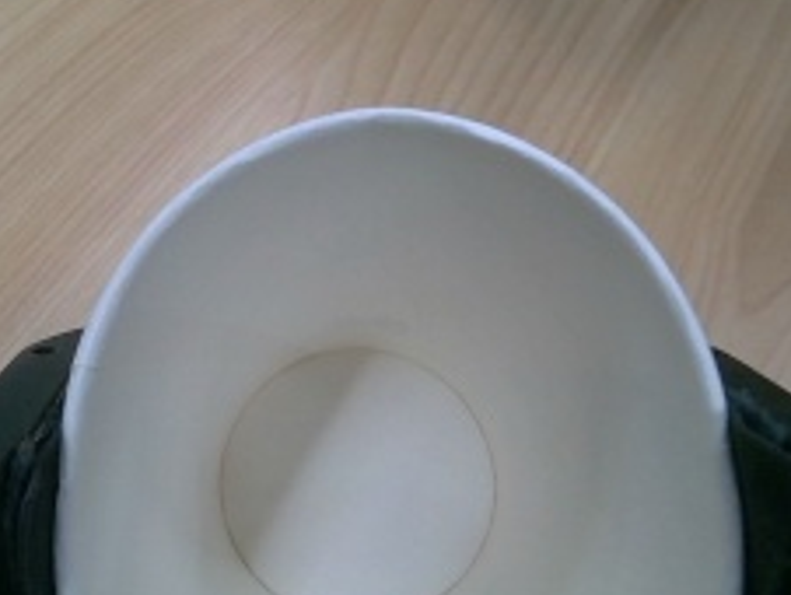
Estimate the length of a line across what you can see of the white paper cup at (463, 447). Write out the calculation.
Physical span: about 6.8 cm
Edges: (68, 444), (723, 449)
Span in pixels = sqrt((723 - 68)^2 + (449 - 444)^2) = 655 px
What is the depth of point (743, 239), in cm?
20.3
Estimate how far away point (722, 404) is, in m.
0.079
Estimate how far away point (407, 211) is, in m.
0.093
